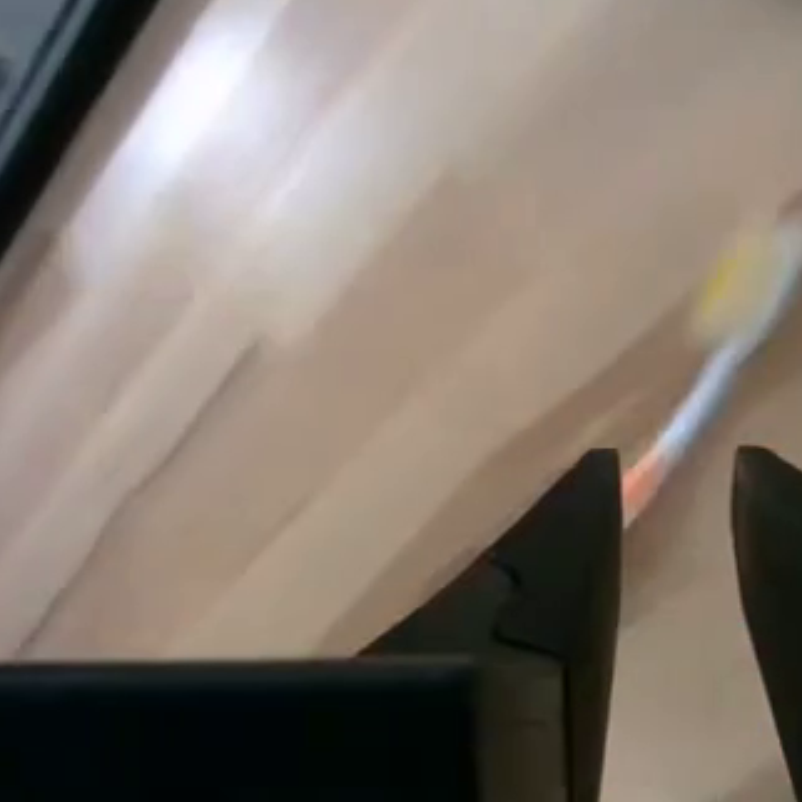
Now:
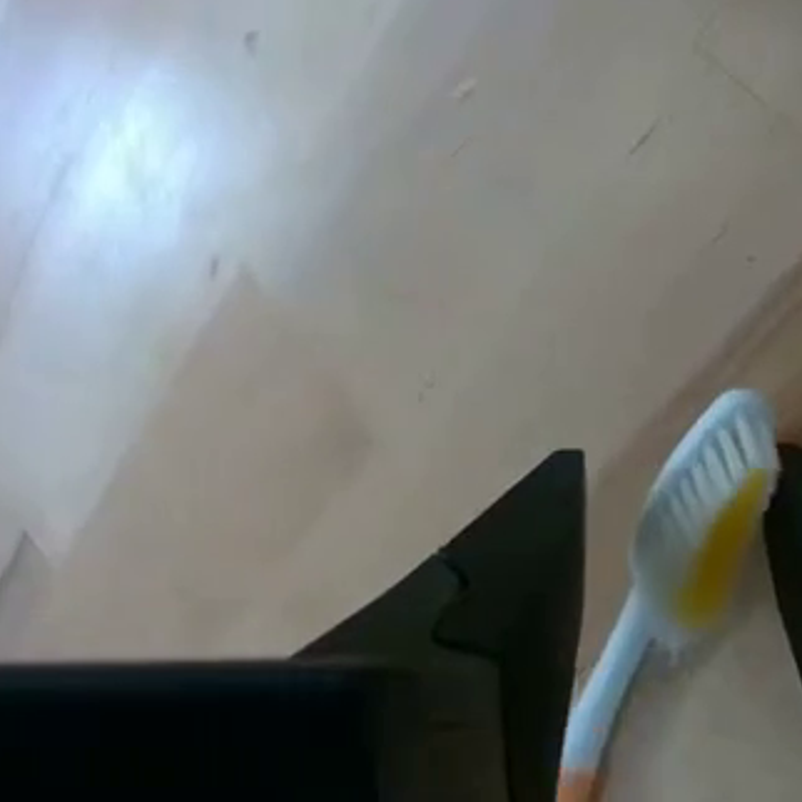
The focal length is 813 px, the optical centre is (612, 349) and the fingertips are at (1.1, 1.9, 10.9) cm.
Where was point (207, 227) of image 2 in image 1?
[422, 149]
